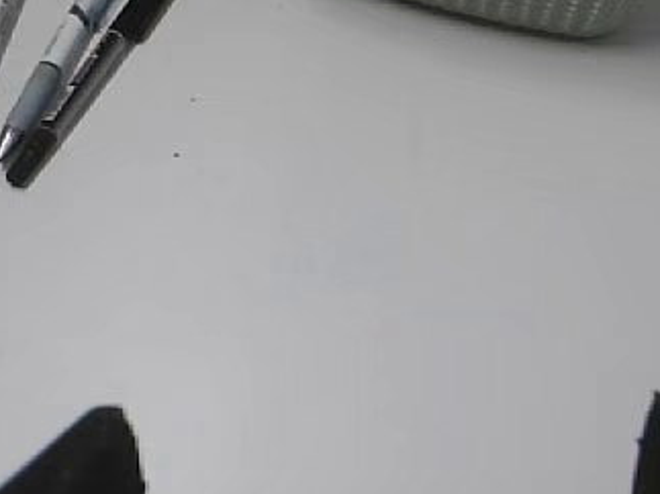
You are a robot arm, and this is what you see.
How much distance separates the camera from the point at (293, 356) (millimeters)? 381
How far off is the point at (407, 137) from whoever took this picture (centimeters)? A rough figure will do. 45
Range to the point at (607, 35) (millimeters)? 487
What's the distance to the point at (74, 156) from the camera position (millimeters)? 439
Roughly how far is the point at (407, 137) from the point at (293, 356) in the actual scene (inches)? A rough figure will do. 5
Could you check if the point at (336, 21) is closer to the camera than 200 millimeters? No.
